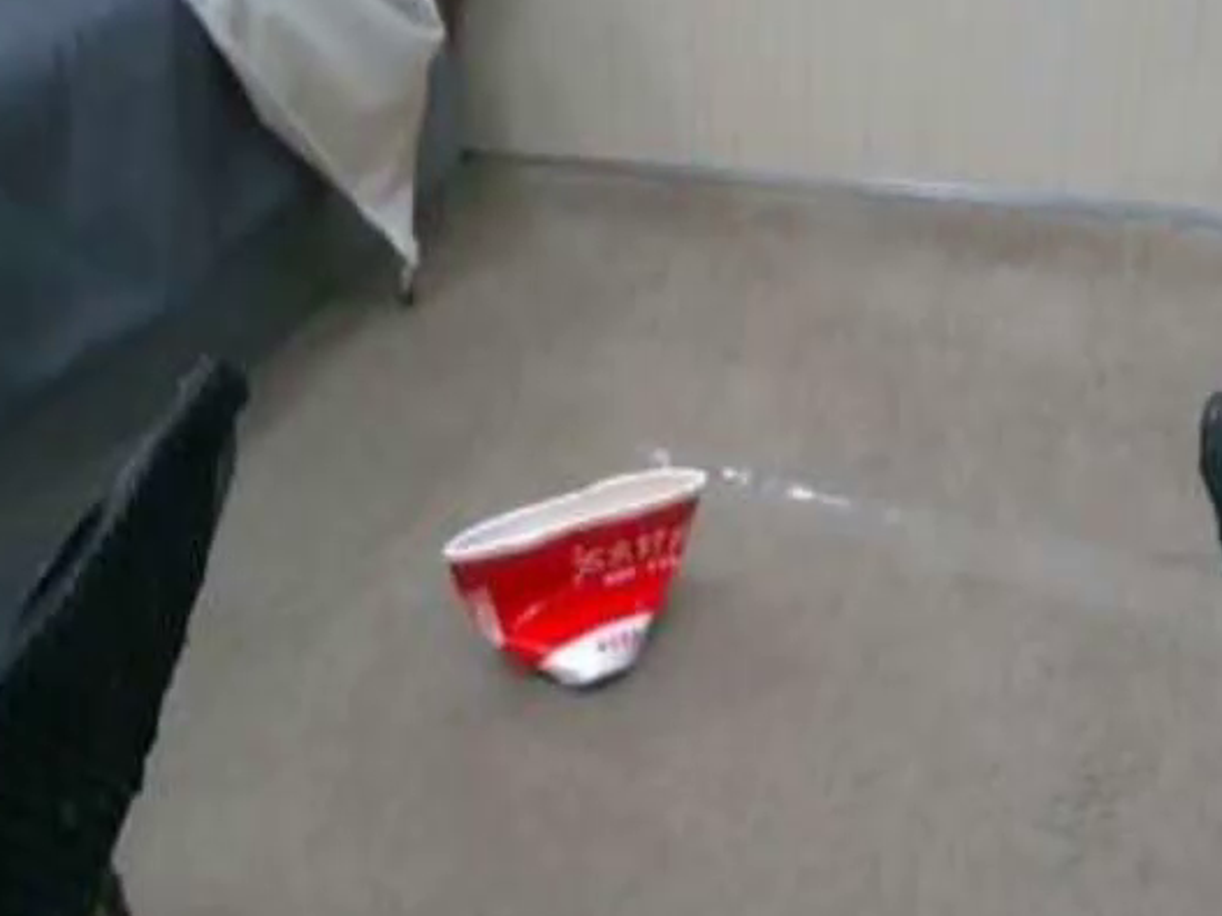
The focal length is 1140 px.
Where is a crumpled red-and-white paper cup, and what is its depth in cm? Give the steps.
Position in the image: (578, 569)
Endpoints: (474, 623), (683, 553)
Size in the image = √((683 - 474)² + (623 - 553)²) = 220 px
Real size ≈ 13.3 cm
Depth = focal length · real size / size in the image = 1140 · 13.3 / 220 = 68.9 cm
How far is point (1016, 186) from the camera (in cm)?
108.9
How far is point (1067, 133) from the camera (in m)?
1.05
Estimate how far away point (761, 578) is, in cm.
74.0
